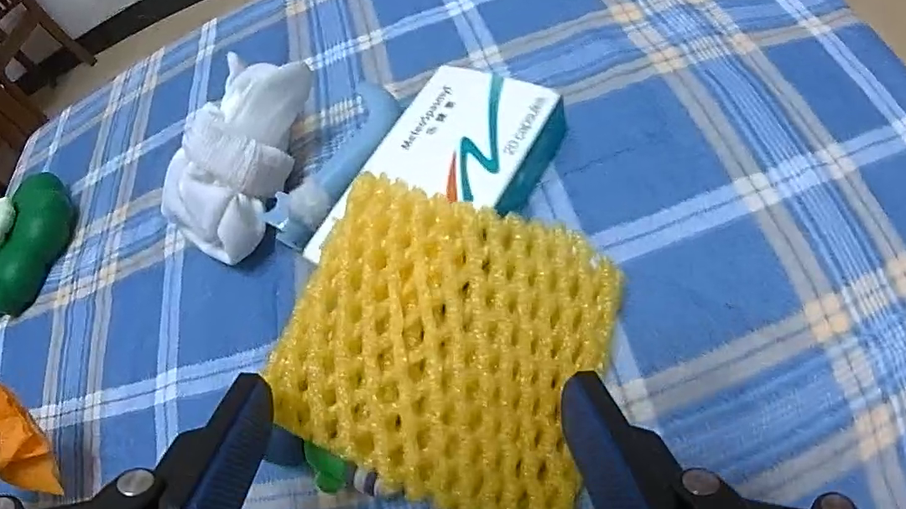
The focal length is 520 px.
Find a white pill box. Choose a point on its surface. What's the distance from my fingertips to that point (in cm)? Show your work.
Where the fingertips would meet: pixel (419, 390), depth ~ 12.9 cm
White pill box: pixel (476, 136), depth ~ 16.1 cm
Forward = object depth - fingertip depth = 16.1 - 12.9 = 3.2 cm
Right of the fingertips ~ 1.8 cm
Down from the fingertips ~ -7.2 cm
Total distance = sqrt(forward**2 + right**2 + down**2) = sqrt(3.2**2 + 1.8**2 + (-7.2)**2) = 8.1 cm
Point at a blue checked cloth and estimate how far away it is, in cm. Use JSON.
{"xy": [839, 314], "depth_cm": 11.2}
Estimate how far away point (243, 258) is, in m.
0.18
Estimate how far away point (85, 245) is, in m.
0.24
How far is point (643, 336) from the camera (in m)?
0.13
